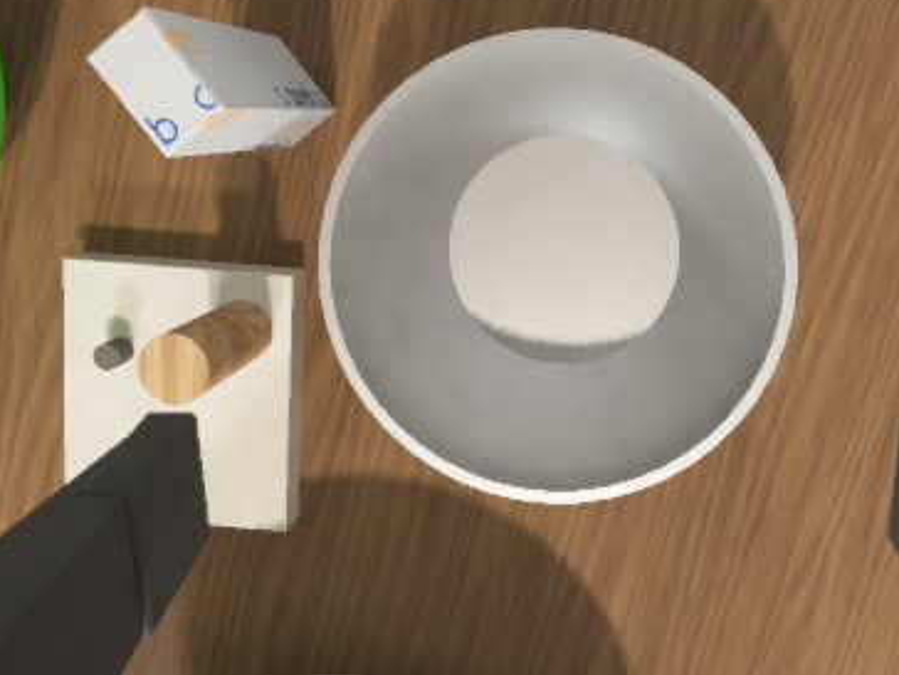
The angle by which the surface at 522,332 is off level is 0 degrees.
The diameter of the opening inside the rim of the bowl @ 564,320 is 4.5 inches.
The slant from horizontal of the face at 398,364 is 64 degrees.
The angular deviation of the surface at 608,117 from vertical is 41 degrees.
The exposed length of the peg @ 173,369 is 1.8 inches.
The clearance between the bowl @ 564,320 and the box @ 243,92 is 0.8 inches.
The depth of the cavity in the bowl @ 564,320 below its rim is 1.6 inches.
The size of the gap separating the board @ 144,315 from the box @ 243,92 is 1.5 inches.
